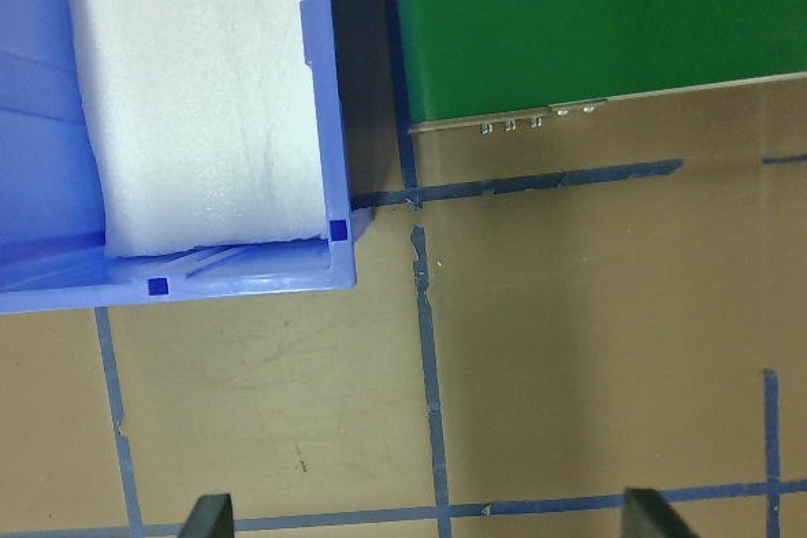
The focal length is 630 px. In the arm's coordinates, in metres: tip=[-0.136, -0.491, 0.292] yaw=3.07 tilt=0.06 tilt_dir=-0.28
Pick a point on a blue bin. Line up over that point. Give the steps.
Blue bin: at (23, 163)
Where the gripper would land: (417, 315)
Error right in the picture: about -0.222 m
Error up in the picture: about 0.106 m
Picture right, in the arm's axes = (cos(yaw), sin(yaw)) = (cos(3.07), sin(3.07)) = (-0.997, 0.072)
Picture up, in the arm's axes = (-sin(yaw), cos(yaw)) = (-0.072, -0.997)
Move = error right * picture right + error up * picture up = -0.222 * (-0.997, 0.072) + 0.106 * (-0.072, -0.997) = (0.214, -0.122) m
Goal = tip + move = (-0.136, -0.491) + (0.214, -0.122) = (0.078, -0.613) m
Distance to move = sqrt(0.214^2 + (-0.122)^2) = 0.246 m
Lined up already (within 0.02 m)? 0.246 >= 0.02, so no
